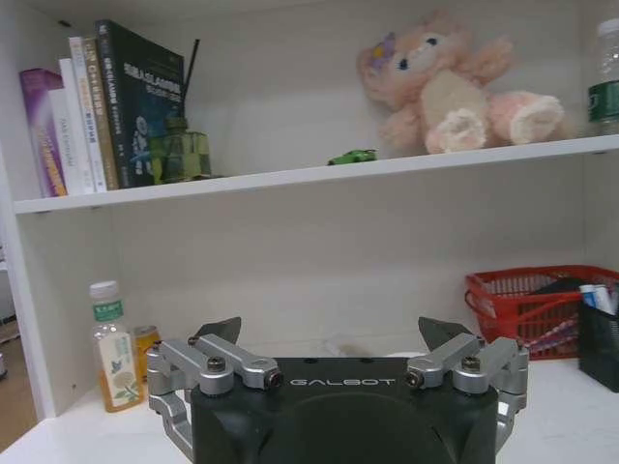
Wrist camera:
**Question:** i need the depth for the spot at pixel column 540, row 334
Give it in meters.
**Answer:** 0.609

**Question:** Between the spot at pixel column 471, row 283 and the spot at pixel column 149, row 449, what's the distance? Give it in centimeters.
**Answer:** 57.7

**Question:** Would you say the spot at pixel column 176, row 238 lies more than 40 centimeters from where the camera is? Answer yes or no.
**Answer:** yes

